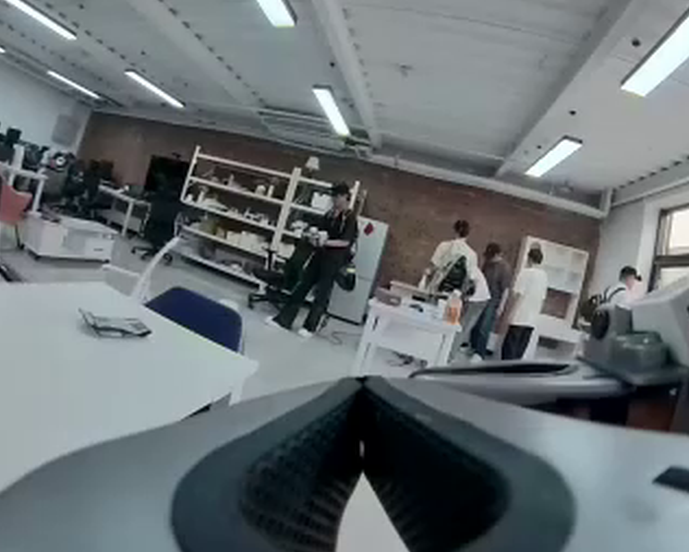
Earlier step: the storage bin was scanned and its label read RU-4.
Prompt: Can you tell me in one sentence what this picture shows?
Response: A tilted view past dark gripper fingers shows a workshop-like room with several people standing near white tables and shelves.

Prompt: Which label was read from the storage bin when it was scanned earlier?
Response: The storage bin's label read RU-4.

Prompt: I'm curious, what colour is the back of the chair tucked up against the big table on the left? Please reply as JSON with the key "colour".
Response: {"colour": "dark blue"}

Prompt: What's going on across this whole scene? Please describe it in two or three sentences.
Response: The camera looks over a pair of dark gripper fingers into a large room with a brick wall and bright ceiling lights. A person in dark clothes stands near loaded white shelves, while a group of people gathers further right by a white table. A white table with a chair tucked beside it is on the left.

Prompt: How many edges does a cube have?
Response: A cube has 12 edges.

Prompt: which is nearer, the point at (105, 149) or the point at pixel (116, 326)
Response: point at pixel (116, 326)

